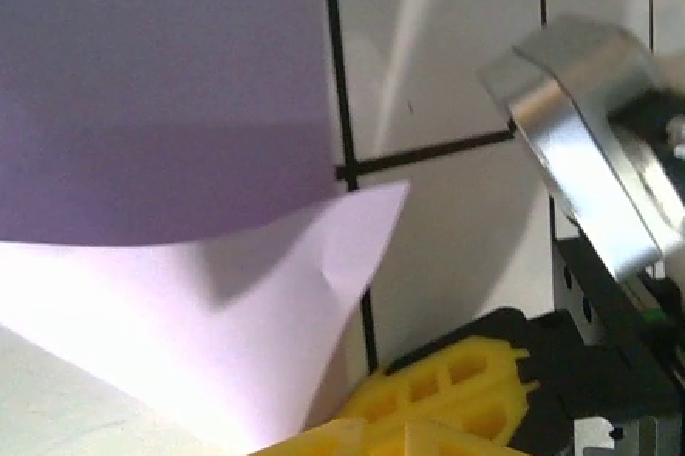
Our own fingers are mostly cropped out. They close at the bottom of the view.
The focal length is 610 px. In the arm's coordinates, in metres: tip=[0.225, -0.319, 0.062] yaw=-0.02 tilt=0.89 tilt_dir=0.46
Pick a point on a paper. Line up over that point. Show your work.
Paper: pixel (218, 331)
Spot straight below the gripper: (204, 374)
Gap right in the image: about 0.004 m
Gap up in the image: about 0.009 m
Image right, in the arm's axes = (cos(yaw), sin(yaw)) = (cos(-0.02), sin(-0.02)) = (1.000, -0.020)
Image up, in the arm's axes = (-sin(yaw), cos(yaw)) = (0.020, 1.000)
Move = gap right * image right + gap up * image up = 0.004 * (1.000, -0.020) + 0.009 * (0.020, 1.000) = (0.004, 0.009) m
New position = tip + move = (0.225, -0.319) + (0.004, 0.009) = (0.229, -0.310) m
Distance to move = sqrt(0.004^2 + 0.009^2) = 0.010 m
Lined up already (within 0.02 m)? 0.010 < 0.02, so yes
